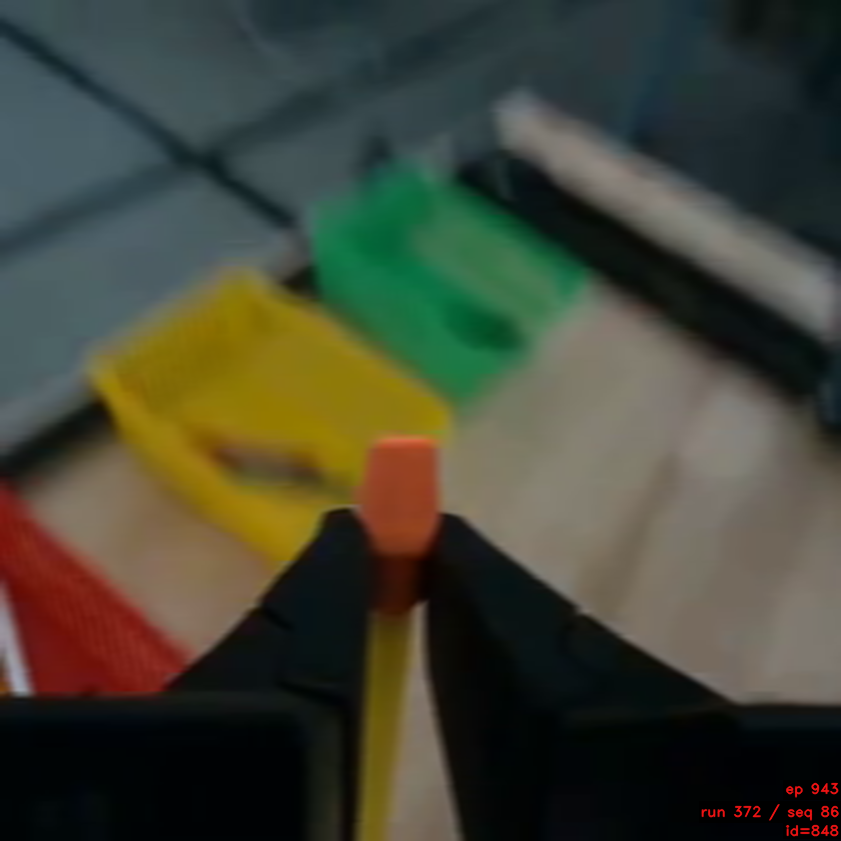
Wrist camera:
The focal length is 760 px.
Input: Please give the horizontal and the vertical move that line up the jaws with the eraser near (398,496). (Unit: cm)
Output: left by 0.2 cm, up by 1.2 cm
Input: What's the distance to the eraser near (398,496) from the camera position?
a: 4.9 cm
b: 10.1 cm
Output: b
